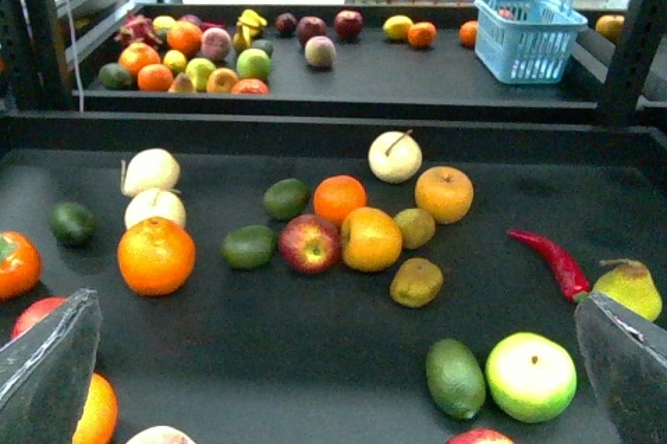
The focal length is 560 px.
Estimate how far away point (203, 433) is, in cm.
54.7
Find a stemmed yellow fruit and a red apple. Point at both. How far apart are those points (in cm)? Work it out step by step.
Stemmed yellow fruit: pixel (444, 194), depth ≈ 81.3 cm
Red apple: pixel (309, 244), depth ≈ 72.5 cm
Offset in the image plane ≈ 21.1 cm
Depth offset = 81.3 - 72.5 = 8.8 cm
Straight-line distance = sqrt(offset in the image plane^2 + depth offset^2) = sqrt(21.1^2 + 8.8^2) = 22.9 cm
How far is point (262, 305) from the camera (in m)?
0.700
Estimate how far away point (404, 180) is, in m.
0.939
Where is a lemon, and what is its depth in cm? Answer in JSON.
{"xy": [397, 28], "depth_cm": 162.3}
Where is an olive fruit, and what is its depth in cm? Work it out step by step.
Pixel: (414, 227)
Edge pixels: (411, 208), (422, 246)
Size in the image = sqrt((422 - 411)^2 + (246 - 208)^2) = 40 px
True size ≈ 5.4 cm
Depth = focal length * true size / size in the image = 560 * 5.4 / 40 = 75.6 cm
